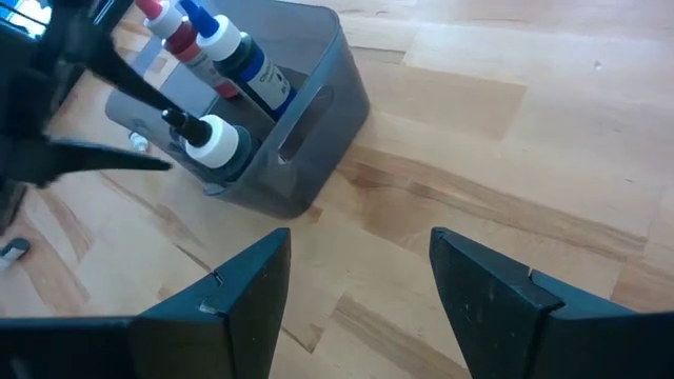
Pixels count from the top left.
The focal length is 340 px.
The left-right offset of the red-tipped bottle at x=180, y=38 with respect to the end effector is 0.138 meters left.
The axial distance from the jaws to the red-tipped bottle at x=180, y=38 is 0.206 meters.
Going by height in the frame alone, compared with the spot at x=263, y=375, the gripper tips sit higher.
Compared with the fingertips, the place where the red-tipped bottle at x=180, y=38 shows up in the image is higher.
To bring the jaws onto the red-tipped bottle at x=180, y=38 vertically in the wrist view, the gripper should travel 0.073 meters up.
